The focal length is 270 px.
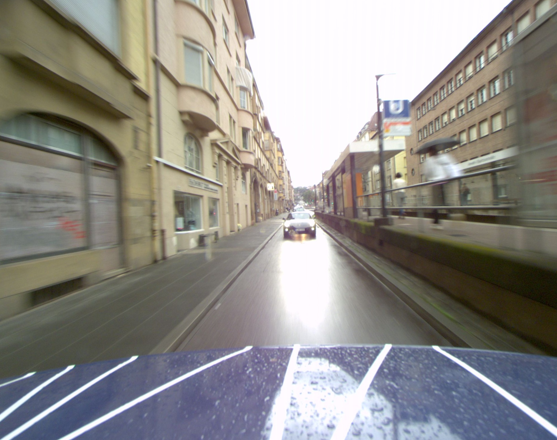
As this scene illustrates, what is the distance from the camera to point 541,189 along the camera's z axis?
2.25 metres

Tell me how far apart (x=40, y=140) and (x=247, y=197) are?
17.6 m

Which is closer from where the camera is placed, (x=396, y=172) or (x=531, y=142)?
(x=531, y=142)

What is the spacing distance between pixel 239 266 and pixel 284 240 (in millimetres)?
6336

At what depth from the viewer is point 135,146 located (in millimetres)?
7404

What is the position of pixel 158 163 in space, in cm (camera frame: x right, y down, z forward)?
(-360, -173, 841)

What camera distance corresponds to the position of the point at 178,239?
418 inches

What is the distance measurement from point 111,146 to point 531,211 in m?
7.66

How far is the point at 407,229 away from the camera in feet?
23.2

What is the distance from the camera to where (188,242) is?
10.7 meters

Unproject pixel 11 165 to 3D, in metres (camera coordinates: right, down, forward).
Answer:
(-4.18, -0.86, 4.55)

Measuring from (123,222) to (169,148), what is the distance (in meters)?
3.36

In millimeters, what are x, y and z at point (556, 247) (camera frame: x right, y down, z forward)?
(2334, 229, 2118)

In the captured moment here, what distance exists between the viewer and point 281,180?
62387 millimetres

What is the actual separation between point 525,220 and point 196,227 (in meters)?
11.7

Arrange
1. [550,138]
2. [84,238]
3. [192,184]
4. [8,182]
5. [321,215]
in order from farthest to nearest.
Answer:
[321,215] > [192,184] > [84,238] > [8,182] > [550,138]

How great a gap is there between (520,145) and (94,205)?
24.7 ft

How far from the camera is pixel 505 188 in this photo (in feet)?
8.81

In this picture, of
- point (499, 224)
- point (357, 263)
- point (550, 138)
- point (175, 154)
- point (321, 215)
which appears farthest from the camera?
point (321, 215)

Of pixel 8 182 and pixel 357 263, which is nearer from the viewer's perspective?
pixel 8 182

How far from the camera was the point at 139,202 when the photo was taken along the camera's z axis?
7568 mm

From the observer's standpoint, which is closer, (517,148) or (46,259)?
(517,148)

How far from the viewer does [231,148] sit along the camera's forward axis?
1662 cm
